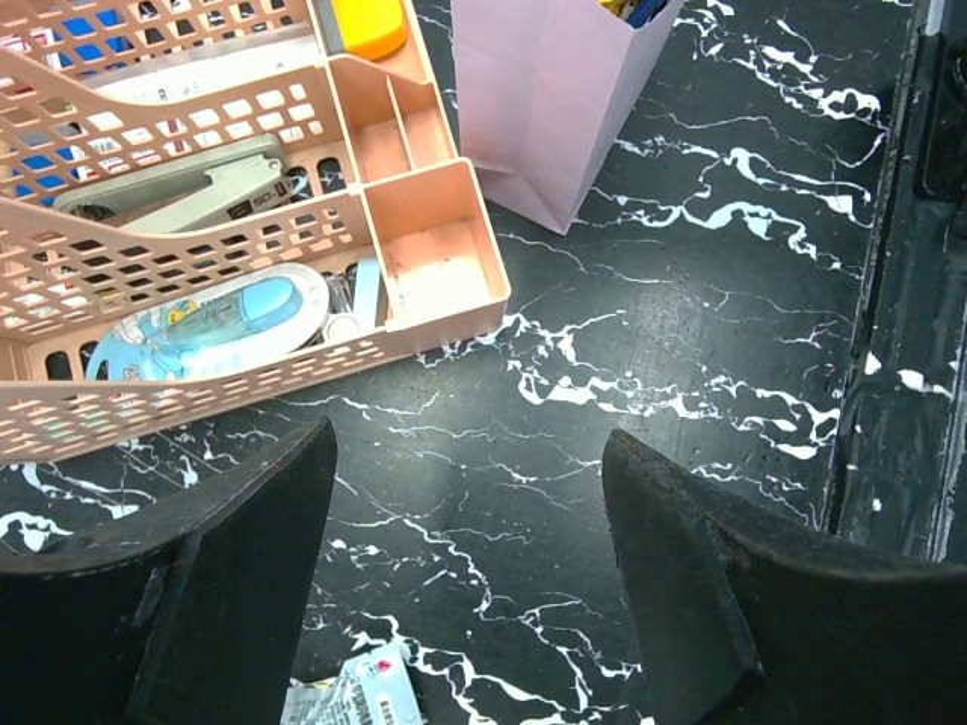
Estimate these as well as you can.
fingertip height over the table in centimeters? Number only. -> 24.6
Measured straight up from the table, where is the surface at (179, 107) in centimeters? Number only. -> 8.4
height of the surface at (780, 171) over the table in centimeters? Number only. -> 0.0
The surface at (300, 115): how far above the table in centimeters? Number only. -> 4.2
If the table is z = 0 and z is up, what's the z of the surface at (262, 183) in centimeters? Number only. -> 3.9
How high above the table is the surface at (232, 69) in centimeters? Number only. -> 2.1
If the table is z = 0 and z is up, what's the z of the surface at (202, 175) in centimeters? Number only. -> 3.1
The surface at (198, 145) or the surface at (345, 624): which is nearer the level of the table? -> surface at (345, 624)
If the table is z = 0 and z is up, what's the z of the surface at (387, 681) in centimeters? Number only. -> 2.1
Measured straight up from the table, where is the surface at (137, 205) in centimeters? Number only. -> 2.6
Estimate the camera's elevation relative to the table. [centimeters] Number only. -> 39.6
